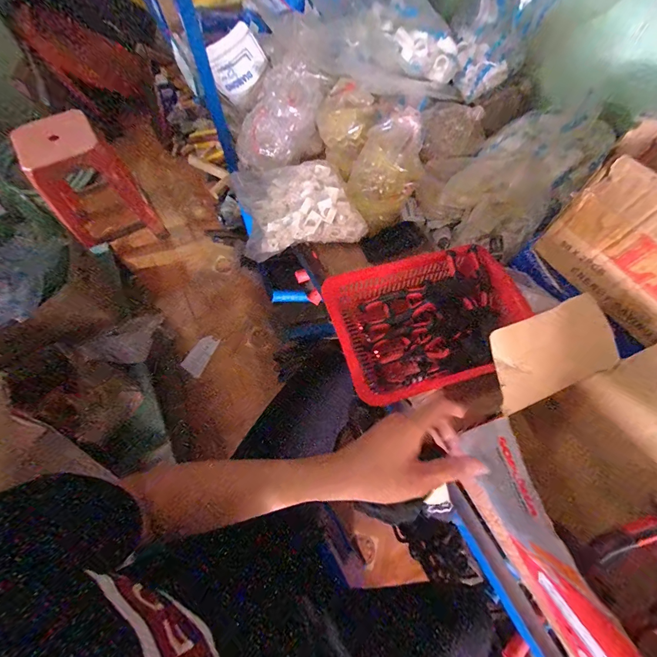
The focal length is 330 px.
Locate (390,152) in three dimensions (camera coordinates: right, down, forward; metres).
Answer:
(0.100, -0.285, 0.541)

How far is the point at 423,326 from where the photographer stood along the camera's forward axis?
0.515 m

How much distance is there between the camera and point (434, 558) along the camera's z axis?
83.6cm

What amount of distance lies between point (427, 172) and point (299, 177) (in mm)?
235

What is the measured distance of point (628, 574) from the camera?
266 mm

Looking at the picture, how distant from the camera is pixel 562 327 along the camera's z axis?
0.993 ft

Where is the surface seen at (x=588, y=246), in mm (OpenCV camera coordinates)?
(318, -101, 409)

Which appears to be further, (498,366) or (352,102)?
(352,102)

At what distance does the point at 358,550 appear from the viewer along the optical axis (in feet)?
3.356

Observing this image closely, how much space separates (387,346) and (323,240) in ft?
0.715

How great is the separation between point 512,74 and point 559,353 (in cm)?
53.9

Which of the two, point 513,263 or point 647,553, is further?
point 513,263

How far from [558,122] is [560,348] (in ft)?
1.288

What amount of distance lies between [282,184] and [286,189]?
0.016 m

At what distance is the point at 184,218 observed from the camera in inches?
70.17

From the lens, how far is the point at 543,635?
38.1 centimetres

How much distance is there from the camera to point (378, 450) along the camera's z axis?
0.364 metres

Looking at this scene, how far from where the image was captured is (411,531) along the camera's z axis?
0.879 m

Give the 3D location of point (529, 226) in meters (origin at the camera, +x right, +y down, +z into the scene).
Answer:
(0.310, -0.157, 0.513)

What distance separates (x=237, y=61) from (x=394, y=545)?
1.318m

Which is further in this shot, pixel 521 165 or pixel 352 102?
pixel 352 102

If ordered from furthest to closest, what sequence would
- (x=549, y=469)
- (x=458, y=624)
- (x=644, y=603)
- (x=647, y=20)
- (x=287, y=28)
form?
1. (x=458, y=624)
2. (x=287, y=28)
3. (x=647, y=20)
4. (x=549, y=469)
5. (x=644, y=603)

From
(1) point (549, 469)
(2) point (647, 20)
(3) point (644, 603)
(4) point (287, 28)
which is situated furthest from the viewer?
(4) point (287, 28)
